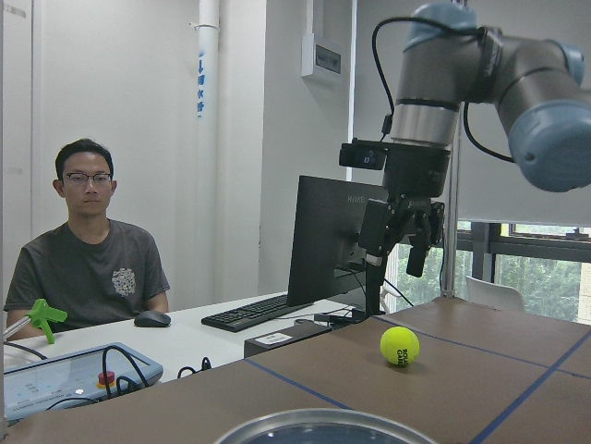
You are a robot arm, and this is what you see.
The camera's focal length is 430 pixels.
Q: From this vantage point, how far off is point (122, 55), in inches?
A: Somewhere near 96.7 inches.
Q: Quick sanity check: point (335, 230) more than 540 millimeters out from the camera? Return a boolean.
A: True
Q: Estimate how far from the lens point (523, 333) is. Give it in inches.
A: 38.5 inches or so.
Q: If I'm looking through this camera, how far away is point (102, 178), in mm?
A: It's roughly 1482 millimeters from the lens.
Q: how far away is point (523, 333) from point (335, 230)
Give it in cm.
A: Around 50.0 centimeters.
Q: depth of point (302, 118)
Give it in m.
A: Estimated at 2.593 meters.
